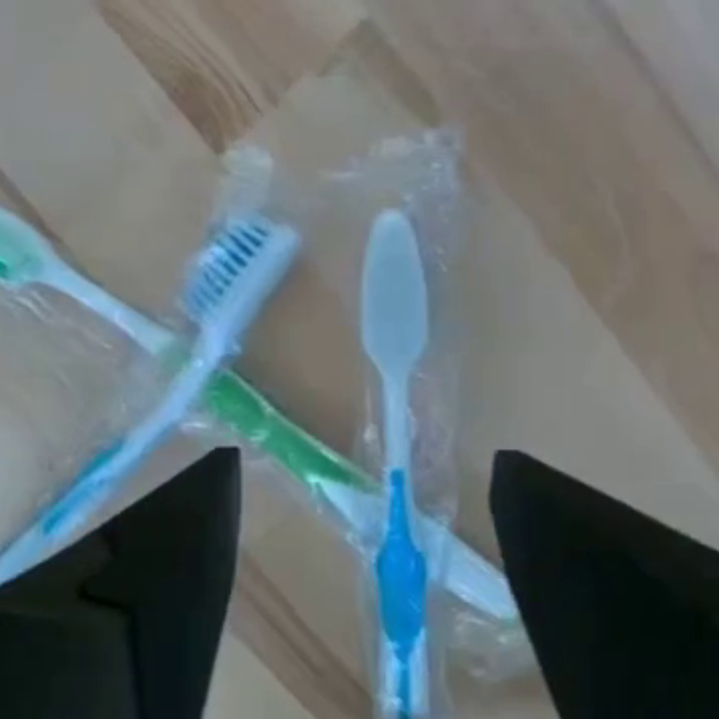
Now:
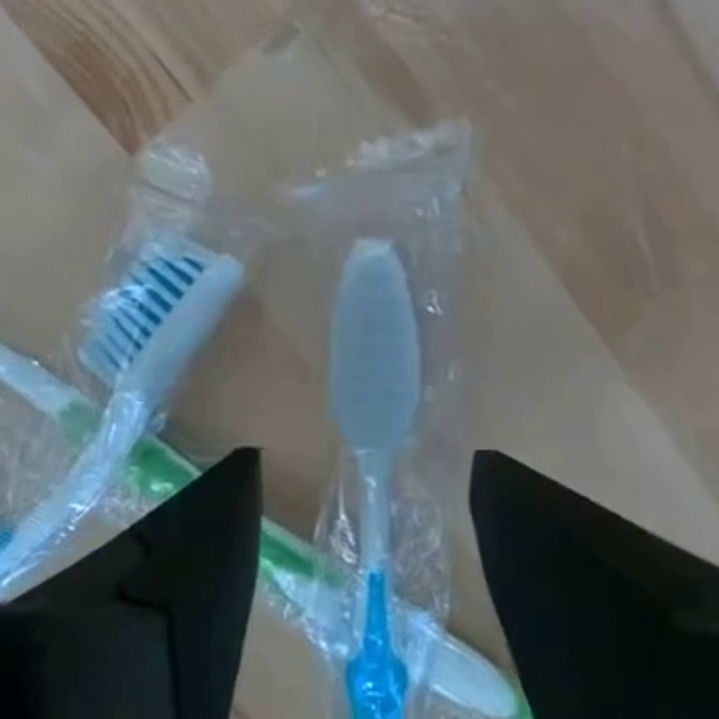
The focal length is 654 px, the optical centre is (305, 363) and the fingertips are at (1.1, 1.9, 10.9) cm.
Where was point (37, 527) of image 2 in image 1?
[132, 445]
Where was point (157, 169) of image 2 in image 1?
[236, 163]
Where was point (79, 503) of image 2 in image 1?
[167, 424]
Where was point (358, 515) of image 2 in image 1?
[382, 419]
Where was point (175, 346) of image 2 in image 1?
[248, 293]
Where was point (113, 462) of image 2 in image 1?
[197, 388]
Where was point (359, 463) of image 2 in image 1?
[385, 387]
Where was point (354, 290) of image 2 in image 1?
[378, 249]
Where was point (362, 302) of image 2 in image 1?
[384, 258]
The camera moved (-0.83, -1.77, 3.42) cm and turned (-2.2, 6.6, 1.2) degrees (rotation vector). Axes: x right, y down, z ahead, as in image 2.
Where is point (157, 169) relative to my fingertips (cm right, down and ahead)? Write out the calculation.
Match in image 1: (236, 163)
Lens distortion: small
With the camera's turn undone = (236, 163) rotated by (2.2, -6.6, -1.2) degrees = (153, 133)
Parallax in y = 133 - 169 = -36 px
Pixels from centre = 133 - 363 = -230 px
Depth = (focal length × move down - pixels from centre × move ahead) / parallax = (654 × (-1.77) - (-230) × 3.42) / (-36) = (-1157.58 - (-786.6)) / (-36) = -370.98 / (-36) = 10.3 cm
Right of the camera = (x - centre x) × depth / focal length = (157 - 305) × 10.3 / 654 = -2.3 cm
Down from the camera = (y - centre y) × depth / focal length = (169 - 363) × 10.3 / 654 = -3.1 cm
Offset = (right, down, depth) - fingertips = (-2.3, -3.1, 10.3) - (1.1, 1.9, 10.9) = (-3.4, -5.0, -0.6) cm
Would closing now pinch that exact spot? no
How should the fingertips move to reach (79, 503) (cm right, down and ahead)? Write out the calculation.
Match in image 1: (167, 424)
Lens distortion: small
With the camera's turn undone = (167, 424) rotated by (2.2, -6.6, -1.2) degrees = (88, 404)
Parallax in y = 404 - 503 = -99 px
Pixels from centre = 404 - 363 = 41 px
Depth = (focal length × move down - pixels from centre × move ahead) / parallax = (654 × (-1.77) - 41 × 3.42) / (-99) = (-1157.58 - 140.22) / (-99) = -1297.8 / (-99) = 13.1 cm
Right of the camera = (x - centre x) × depth / focal length = (79 - 305) × 13.1 / 654 = -4.5 cm
Down from the camera = (y - centre y) × depth / focal length = (503 - 363) × 13.1 / 654 = 2.8 cm
Offset = (right, down, depth) - fingertips = (-4.5, 2.8, 13.1) - (1.1, 1.9, 10.9) = (-5.6, 0.9, 2.2) cm
Would closing now pinch that exact spot? no
